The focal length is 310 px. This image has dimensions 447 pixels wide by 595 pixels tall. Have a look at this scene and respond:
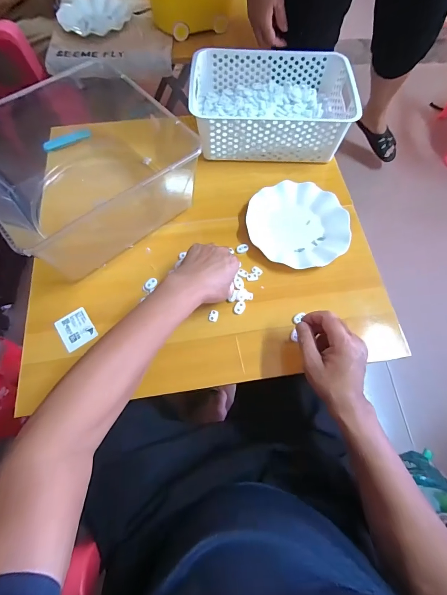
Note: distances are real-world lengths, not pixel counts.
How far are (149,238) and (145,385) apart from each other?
0.260 m

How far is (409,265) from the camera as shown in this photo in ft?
5.123

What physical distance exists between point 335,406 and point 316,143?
47.6cm

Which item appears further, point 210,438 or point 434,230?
point 434,230

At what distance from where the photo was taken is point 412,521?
345 mm

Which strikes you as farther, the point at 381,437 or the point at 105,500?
the point at 105,500

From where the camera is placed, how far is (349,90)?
0.566 metres

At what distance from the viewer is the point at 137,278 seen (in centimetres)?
52.8

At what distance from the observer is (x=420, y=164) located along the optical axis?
4.665 ft

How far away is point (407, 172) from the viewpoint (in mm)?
1463

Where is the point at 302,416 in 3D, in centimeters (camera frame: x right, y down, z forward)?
(13.0, 19.4, 51.5)

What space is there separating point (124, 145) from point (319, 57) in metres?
0.442

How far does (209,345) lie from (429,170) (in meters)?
1.504

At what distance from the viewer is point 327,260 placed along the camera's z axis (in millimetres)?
529

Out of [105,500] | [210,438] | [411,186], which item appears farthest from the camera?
[411,186]

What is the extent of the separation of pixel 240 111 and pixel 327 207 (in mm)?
279

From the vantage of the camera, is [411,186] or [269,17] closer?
[269,17]

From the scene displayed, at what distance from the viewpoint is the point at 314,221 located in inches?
22.72

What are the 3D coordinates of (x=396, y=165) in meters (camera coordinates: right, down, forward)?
(0.851, -0.649, 1.475)

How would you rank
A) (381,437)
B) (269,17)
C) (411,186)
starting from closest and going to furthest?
(381,437), (269,17), (411,186)

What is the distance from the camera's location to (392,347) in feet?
1.542

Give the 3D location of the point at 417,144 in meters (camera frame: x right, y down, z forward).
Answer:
(0.911, -0.718, 1.404)

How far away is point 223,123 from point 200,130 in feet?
0.158
